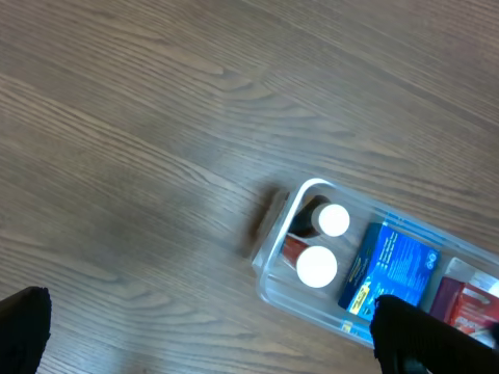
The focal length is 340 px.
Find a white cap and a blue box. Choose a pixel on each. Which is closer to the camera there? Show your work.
White cap: at (316, 261), depth ≈ 28.0 cm
Blue box: at (394, 264), depth ≈ 39.4 cm
Compare the depths: 28.0 < 39.4
Closer to the camera: white cap
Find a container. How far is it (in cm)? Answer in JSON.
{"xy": [311, 302], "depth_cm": 41.9}
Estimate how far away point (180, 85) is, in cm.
40.9
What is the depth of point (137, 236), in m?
0.405
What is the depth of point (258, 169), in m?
0.418
